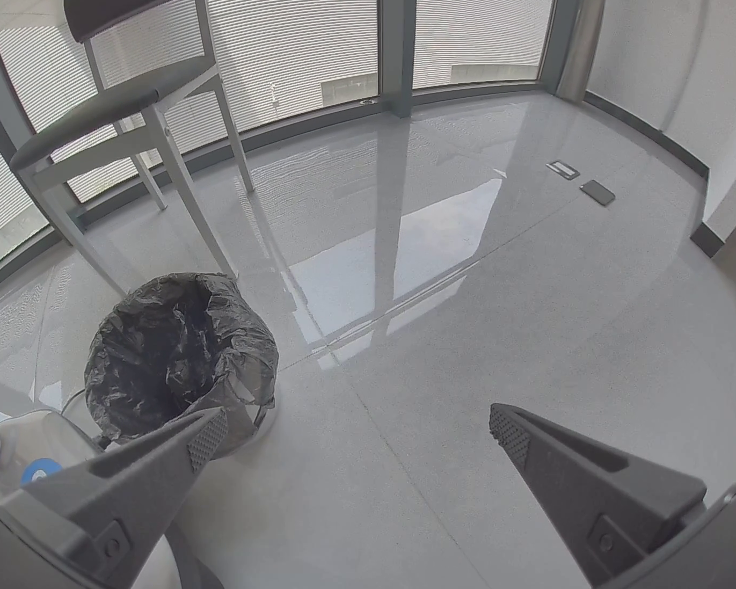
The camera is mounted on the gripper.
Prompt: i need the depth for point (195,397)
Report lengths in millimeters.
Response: Its depth is about 332 millimeters.

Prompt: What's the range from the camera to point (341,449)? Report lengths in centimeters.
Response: Somewhere near 43.3 centimeters.

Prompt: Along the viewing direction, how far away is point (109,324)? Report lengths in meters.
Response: Looks like 0.281 meters.

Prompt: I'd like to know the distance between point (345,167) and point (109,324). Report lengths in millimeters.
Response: It comes to 820 millimeters.

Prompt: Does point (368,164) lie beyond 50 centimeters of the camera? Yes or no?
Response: yes

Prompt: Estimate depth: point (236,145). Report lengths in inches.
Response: 27.1 inches or so.

